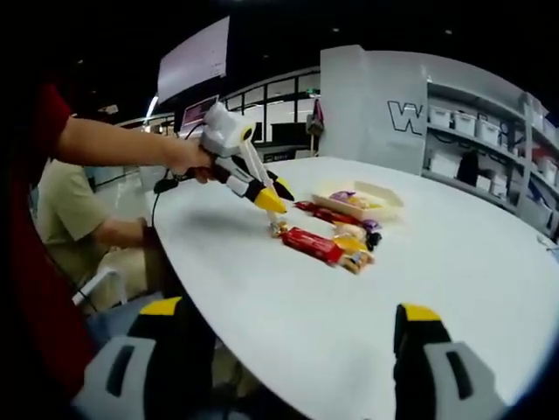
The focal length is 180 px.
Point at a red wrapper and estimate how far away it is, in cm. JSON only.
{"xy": [307, 242], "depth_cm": 23.5}
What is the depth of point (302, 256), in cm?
22.9
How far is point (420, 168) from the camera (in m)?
0.901
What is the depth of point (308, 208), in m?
0.354
